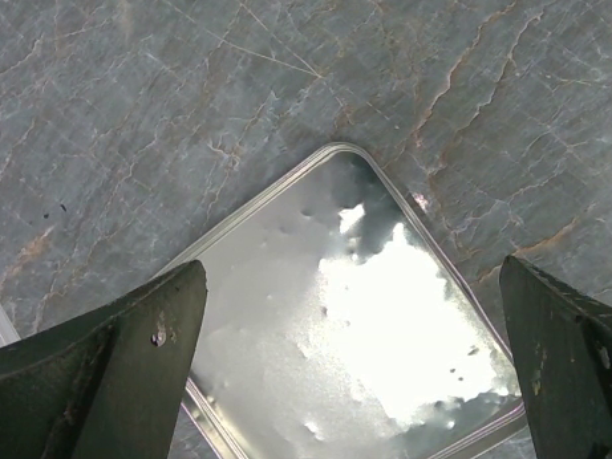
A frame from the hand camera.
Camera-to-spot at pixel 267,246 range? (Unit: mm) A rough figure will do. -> 307 mm.
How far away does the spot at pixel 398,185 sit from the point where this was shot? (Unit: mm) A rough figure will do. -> 278 mm.
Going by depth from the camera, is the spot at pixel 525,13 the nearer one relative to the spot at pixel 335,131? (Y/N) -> Y.
